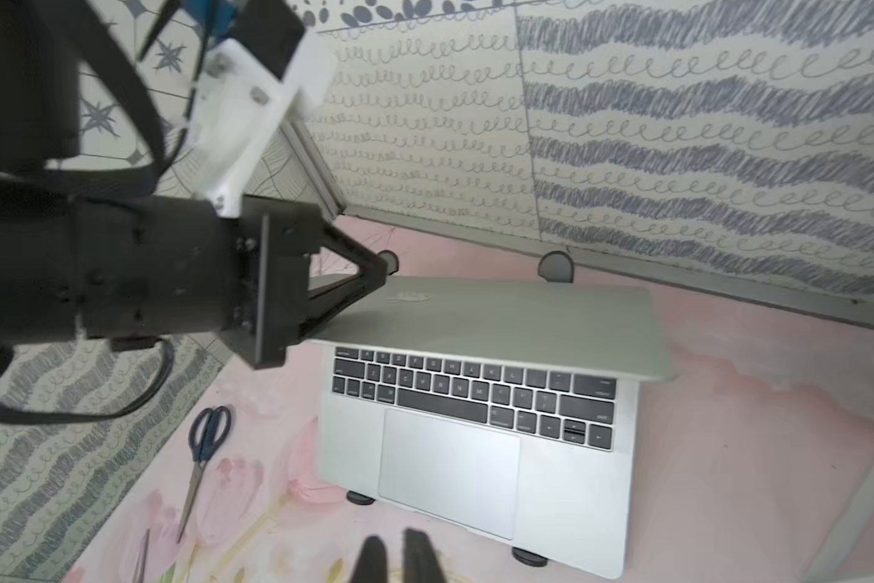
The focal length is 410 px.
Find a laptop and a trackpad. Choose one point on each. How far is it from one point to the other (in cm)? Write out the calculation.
Laptop: pixel (481, 380), depth ≈ 38.1 cm
Trackpad: pixel (448, 464), depth ≈ 39.3 cm
Offset across the image ≈ 8.1 cm
Depth offset = 39.3 − 38.1 = 1.2 cm
Straight-line distance = √(offset across the image² + depth offset²) = √(8.1² + 1.2²) = 8.2 cm
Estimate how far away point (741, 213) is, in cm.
38.8
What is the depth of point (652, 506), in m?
0.351
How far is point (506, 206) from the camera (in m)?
0.552
